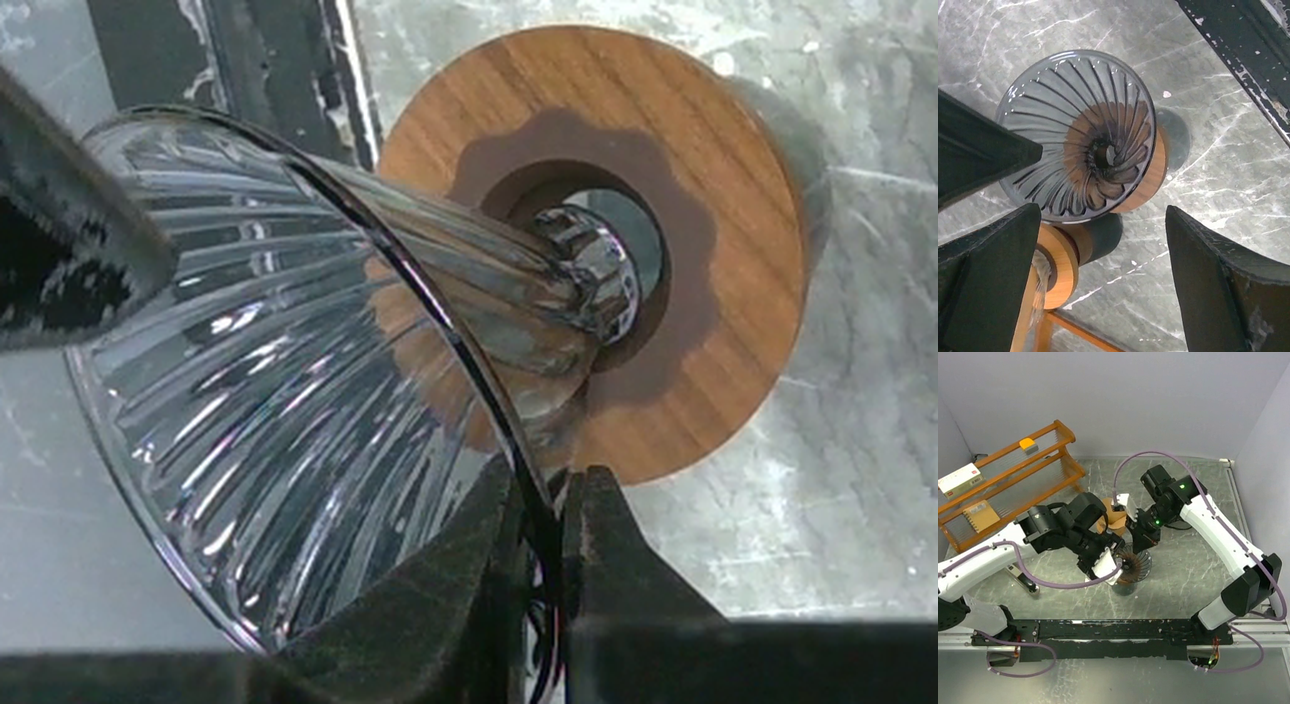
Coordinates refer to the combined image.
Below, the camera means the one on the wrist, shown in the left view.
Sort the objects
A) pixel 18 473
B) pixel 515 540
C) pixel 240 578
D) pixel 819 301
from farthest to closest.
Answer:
1. pixel 18 473
2. pixel 819 301
3. pixel 240 578
4. pixel 515 540

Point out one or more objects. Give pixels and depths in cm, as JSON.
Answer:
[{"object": "tilted dripper", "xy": [282, 381], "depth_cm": 19.3}]

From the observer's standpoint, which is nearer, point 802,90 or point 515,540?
point 515,540

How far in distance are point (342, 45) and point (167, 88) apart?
0.265 feet

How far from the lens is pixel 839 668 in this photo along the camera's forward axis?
0.104ft

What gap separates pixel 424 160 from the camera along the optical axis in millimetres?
216

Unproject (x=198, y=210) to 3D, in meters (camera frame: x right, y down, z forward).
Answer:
(-0.044, -0.023, 0.168)

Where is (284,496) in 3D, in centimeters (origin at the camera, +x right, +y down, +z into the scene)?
(-3.4, 2.8, 19.3)

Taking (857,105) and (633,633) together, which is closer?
(633,633)

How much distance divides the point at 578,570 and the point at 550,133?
124mm

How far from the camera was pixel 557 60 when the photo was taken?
0.645 ft

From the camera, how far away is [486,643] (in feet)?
0.273

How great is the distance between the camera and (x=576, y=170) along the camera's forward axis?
0.672ft

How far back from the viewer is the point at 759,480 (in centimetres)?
34.9

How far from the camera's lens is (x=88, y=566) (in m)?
0.514

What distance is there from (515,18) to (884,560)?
234 millimetres

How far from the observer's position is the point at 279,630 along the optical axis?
0.186 m

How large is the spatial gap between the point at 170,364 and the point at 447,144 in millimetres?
72
